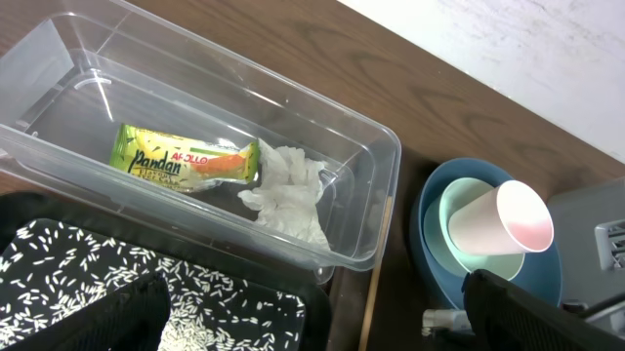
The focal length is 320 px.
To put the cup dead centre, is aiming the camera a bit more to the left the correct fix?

no

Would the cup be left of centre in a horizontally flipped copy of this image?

yes

